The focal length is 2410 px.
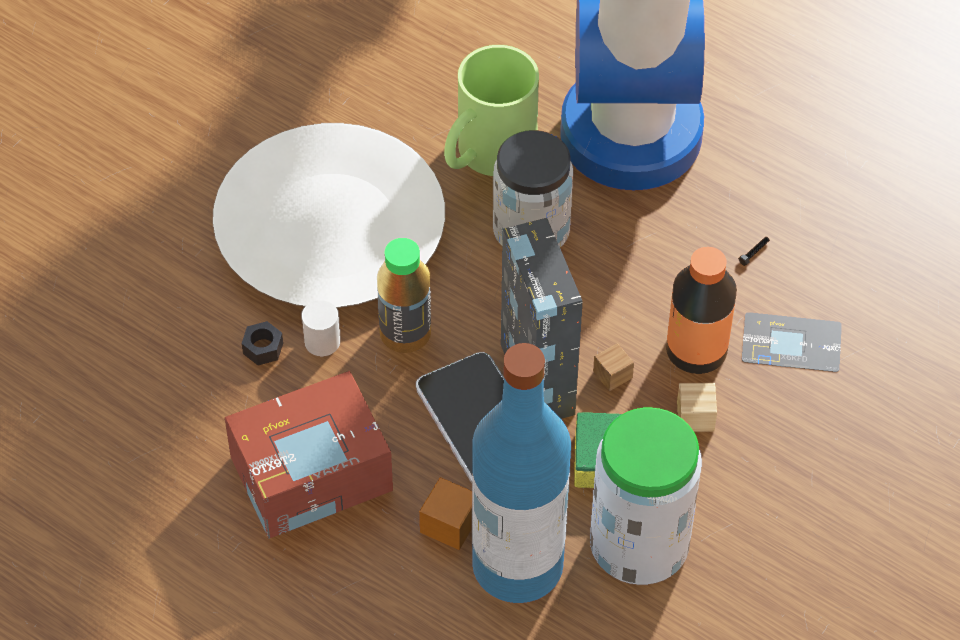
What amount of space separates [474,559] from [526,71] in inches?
19.12

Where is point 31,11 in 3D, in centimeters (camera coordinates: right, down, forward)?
(-43.9, -30.2, 235.9)

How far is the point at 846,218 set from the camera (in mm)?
2215

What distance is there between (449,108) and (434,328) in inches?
10.05

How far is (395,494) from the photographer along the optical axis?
2.04 m

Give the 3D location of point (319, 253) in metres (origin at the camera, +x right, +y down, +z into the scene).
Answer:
(-0.146, -0.060, 2.185)

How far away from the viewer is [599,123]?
87.41 inches

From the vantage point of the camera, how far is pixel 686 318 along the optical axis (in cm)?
205.5

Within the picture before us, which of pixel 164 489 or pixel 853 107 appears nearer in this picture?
pixel 164 489

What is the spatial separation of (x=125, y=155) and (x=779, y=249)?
0.61 m

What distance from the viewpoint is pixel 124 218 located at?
2213 millimetres

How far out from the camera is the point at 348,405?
6.623 ft

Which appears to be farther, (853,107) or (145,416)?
(853,107)

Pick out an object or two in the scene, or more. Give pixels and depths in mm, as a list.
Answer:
- cube [613,367]: 2089 mm

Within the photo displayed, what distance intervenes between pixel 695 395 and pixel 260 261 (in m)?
0.41

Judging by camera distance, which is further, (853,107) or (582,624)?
(853,107)

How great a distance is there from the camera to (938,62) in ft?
7.63

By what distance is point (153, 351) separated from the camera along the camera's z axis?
2.13 meters
